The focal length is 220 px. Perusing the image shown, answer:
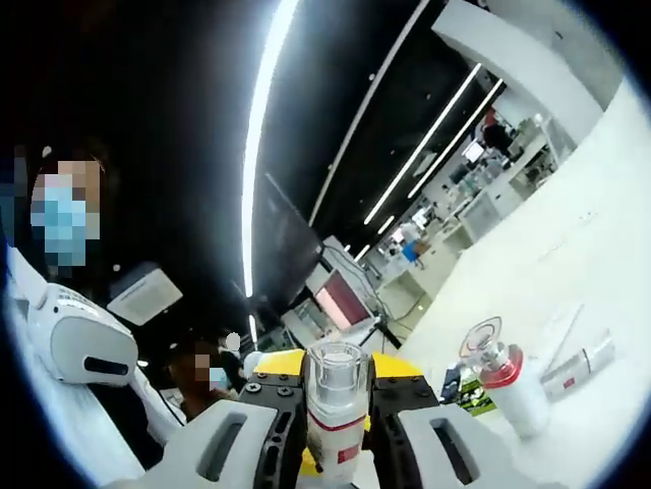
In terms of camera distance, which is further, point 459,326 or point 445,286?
point 445,286

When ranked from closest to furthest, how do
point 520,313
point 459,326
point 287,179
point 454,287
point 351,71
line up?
1. point 520,313
2. point 459,326
3. point 454,287
4. point 351,71
5. point 287,179

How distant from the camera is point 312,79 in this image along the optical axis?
5.769 ft

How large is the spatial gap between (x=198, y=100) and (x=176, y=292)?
2.258m

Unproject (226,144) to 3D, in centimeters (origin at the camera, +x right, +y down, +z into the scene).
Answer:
(-111.7, -109.9, 172.4)

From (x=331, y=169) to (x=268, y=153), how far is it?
1.184m

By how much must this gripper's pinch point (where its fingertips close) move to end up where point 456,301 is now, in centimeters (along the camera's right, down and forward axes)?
(40.0, 10.7, 53.6)

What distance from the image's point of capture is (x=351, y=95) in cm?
220.7

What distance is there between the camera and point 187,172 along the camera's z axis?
64.69 inches

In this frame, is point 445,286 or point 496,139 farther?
point 496,139

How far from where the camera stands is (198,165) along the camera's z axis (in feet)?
5.521

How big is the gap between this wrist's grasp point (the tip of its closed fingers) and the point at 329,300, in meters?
0.851

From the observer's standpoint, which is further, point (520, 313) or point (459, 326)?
point (459, 326)

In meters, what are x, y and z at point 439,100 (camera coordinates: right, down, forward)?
(2.126, -3.245, 3.295)

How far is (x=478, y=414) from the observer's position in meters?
0.194

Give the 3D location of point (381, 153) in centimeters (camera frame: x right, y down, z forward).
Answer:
(83.7, -196.4, 379.4)

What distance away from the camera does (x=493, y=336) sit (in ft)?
0.405

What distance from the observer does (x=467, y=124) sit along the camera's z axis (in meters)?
3.901

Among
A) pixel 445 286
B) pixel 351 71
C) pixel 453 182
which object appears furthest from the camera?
pixel 453 182

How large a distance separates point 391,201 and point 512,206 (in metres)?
3.325

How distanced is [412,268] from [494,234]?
7.787 ft

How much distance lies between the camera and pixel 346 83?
199.9 centimetres

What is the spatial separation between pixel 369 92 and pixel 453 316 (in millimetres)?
2834

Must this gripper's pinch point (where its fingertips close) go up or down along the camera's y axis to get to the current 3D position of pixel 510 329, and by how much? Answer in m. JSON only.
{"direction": "down", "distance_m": 0.088}

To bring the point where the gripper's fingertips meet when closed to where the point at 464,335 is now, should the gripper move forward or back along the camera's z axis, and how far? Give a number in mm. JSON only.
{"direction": "forward", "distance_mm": 307}

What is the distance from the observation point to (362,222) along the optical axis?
16.508 ft

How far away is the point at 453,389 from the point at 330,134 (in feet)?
9.937
